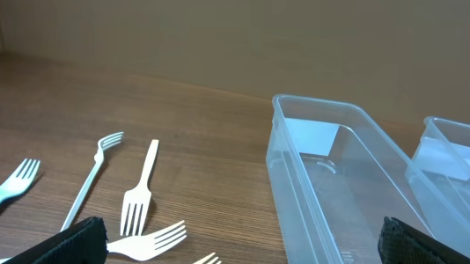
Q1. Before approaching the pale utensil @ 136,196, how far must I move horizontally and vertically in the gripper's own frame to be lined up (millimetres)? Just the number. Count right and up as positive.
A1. -119, -133

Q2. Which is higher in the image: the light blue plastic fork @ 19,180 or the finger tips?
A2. the light blue plastic fork @ 19,180

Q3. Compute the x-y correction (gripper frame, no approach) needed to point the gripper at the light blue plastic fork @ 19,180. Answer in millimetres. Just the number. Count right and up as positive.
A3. -246, -114

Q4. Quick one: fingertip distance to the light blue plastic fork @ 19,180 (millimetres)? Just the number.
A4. 326

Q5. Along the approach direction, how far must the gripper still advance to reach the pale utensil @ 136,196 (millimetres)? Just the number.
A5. 180

